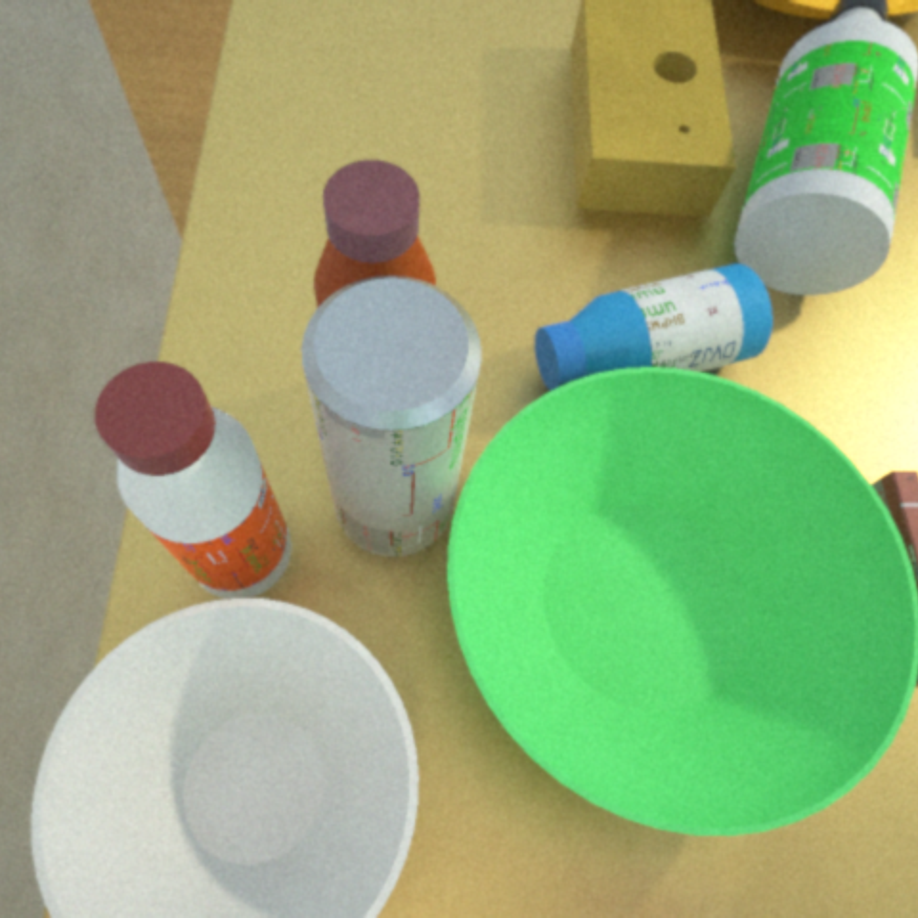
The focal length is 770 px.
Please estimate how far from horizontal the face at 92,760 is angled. about 56 degrees
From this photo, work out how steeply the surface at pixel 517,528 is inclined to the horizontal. about 44 degrees
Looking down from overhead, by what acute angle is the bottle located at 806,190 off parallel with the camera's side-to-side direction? about 70 degrees
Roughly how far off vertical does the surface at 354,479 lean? about 0 degrees
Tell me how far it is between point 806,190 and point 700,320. about 3 in
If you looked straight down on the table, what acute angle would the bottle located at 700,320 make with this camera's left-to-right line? about 18 degrees
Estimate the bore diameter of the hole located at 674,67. about 1 in
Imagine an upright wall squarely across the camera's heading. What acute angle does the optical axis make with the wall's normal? about 66 degrees
